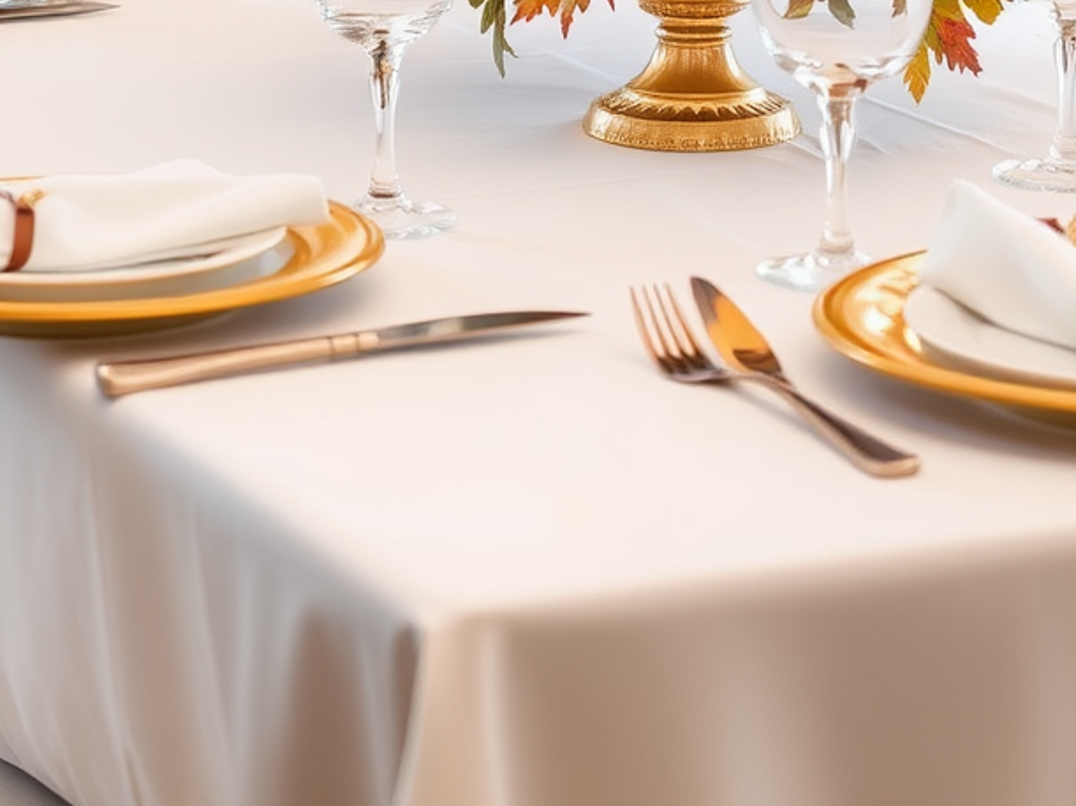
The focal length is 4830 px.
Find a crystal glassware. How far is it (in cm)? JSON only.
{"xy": [837, 21], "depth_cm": 214.9}
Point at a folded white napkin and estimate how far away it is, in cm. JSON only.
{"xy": [46, 234], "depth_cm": 219.4}
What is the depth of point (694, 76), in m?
2.518
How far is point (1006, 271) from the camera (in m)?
2.103
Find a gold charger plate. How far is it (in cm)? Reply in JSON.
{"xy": [169, 296], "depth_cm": 216.7}
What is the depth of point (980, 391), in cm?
202.3
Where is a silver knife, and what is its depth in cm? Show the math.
Pixel: (319, 349)
Endpoints: (99, 381), (585, 307)
Apparent size = √((585 - 99)² + (381 - 307)²) = 492 px
Physical size ≈ 21.7 cm
Depth = focal length · physical size / apparent size = 4830 · 21.7 / 492 = 213.0 cm
